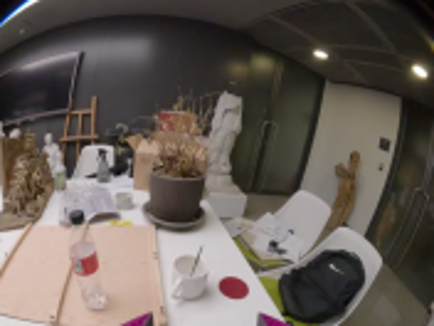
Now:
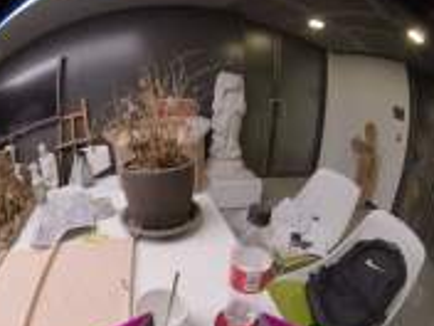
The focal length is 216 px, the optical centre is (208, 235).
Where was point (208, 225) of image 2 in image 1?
[209, 225]
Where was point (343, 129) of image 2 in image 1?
[329, 155]
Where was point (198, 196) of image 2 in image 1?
[202, 202]
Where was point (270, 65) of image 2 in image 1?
[269, 89]
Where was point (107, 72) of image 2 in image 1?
[120, 75]
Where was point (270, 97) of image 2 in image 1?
[264, 119]
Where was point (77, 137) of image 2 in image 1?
[83, 133]
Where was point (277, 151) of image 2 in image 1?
[263, 170]
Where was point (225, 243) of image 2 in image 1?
[222, 239]
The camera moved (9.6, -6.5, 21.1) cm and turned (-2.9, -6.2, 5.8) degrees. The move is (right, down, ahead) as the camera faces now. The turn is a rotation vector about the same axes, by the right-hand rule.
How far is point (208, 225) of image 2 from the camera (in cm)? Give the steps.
Match in image 1: (209, 225)
Lens distortion: small
With the camera's turn undone = (209, 225) rotated by (2.9, 6.2, -5.8) degrees = (231, 213)
Disparity in x = 231 − 208 = 23 px
Pixels from centre = 231 − 208 = 23 px
Depth = (focal length × move right − pixels from centre × move ahead) / disparity = (216 × 9.6 − 23 × 21.1) / 23 = (2073.6 − 485.3) / 23 = 1588.3 / 23 = 69.1 cm
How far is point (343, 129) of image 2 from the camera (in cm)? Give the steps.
Match in image 1: (329, 155)
Lens distortion: too large to triangulate
Depth by eye ≈ 277.5 cm
